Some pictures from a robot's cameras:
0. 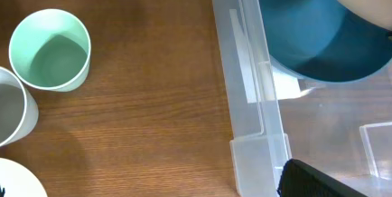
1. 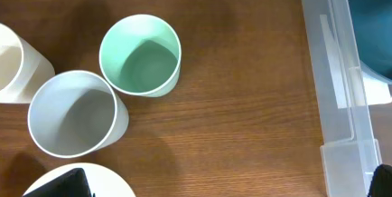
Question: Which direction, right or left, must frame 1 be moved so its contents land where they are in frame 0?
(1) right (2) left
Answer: (2) left

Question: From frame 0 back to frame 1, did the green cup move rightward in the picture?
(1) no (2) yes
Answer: (2) yes

